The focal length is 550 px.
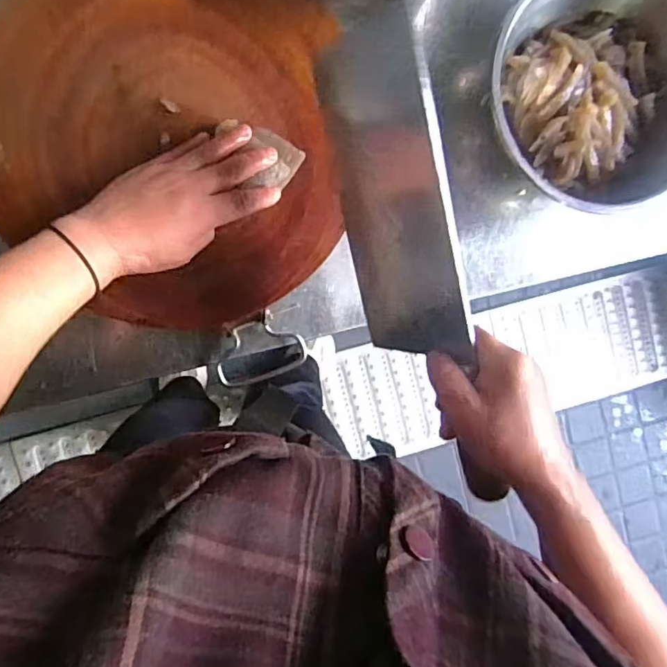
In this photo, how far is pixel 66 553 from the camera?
18.0 centimetres

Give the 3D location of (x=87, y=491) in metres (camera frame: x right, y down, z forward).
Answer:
(-0.092, 0.059, 0.204)

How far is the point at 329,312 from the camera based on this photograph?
1.813ft

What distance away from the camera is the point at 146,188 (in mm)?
409

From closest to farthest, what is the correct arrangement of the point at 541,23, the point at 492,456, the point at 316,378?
the point at 492,456 → the point at 541,23 → the point at 316,378

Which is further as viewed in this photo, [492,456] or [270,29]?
[270,29]

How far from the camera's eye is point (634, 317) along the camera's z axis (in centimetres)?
166.6

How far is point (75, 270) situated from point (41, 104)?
184 mm

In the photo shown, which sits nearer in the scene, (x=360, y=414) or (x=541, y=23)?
(x=541, y=23)

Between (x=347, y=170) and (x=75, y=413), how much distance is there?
1.209 m

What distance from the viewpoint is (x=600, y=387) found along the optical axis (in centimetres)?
173.3

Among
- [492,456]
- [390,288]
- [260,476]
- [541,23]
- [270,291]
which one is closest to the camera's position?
[260,476]

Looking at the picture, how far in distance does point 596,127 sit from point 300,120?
274mm

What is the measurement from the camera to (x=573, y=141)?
0.520 metres

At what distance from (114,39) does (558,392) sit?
5.387ft

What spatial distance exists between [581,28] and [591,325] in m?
1.255

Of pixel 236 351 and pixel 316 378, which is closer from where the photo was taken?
pixel 236 351

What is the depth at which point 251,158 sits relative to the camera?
0.452m

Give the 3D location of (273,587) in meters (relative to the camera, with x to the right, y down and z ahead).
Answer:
(-0.022, 0.092, 0.202)

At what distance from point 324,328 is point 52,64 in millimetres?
331

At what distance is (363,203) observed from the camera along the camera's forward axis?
421 millimetres

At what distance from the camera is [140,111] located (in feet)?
1.503

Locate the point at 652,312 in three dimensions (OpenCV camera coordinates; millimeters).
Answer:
(932, -65, 1668)
